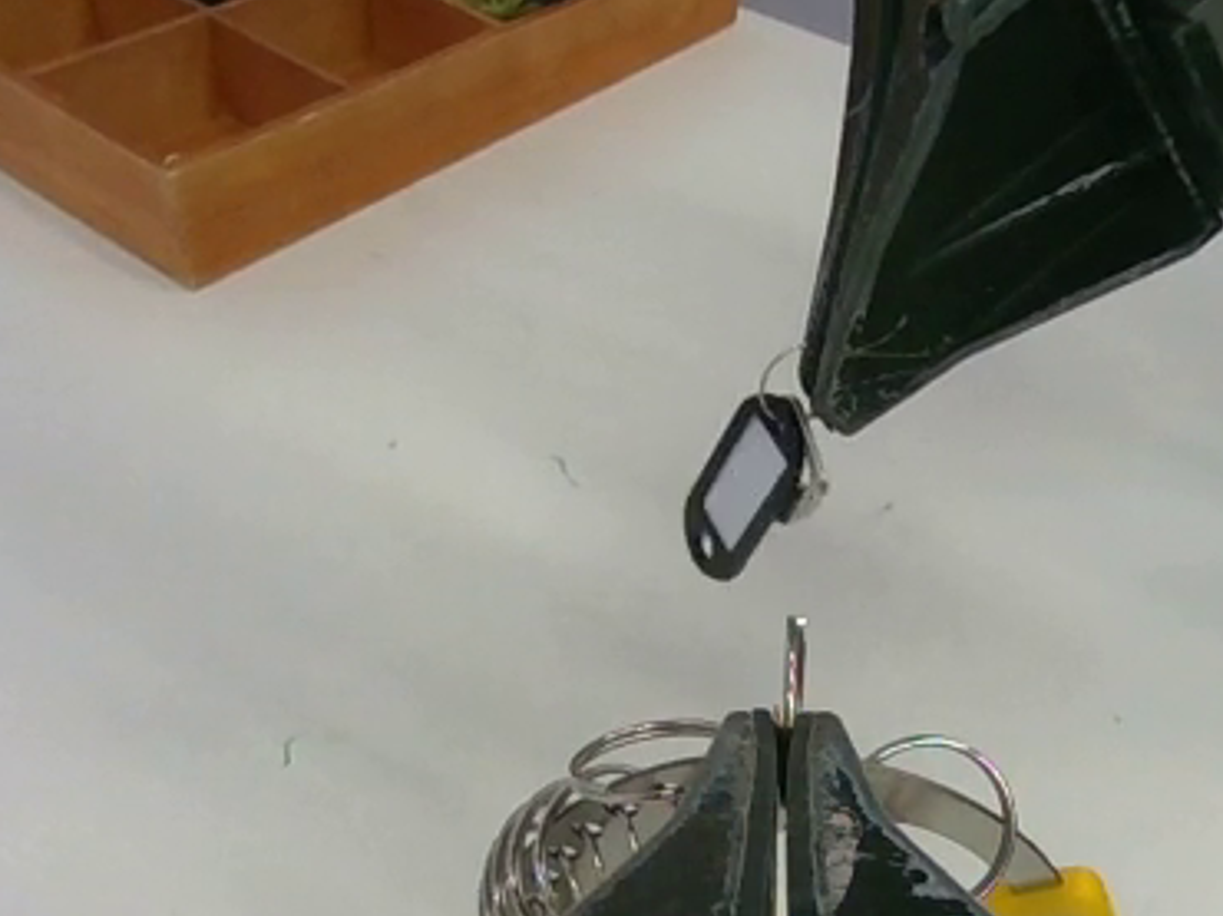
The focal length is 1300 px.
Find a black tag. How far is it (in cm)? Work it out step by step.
Location: (742, 494)
Opposite edges: (709, 465), (789, 511)
Size in pixels = sqrt((789 - 709)^2 + (511 - 465)^2) = 92 px
Actual size: about 1.9 cm
Distance = focal length * actual size / size in pixels = 1300 * 1.9 / 92 = 26.8 cm
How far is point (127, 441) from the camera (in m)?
0.418
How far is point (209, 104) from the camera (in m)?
0.536
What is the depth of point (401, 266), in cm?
50.3
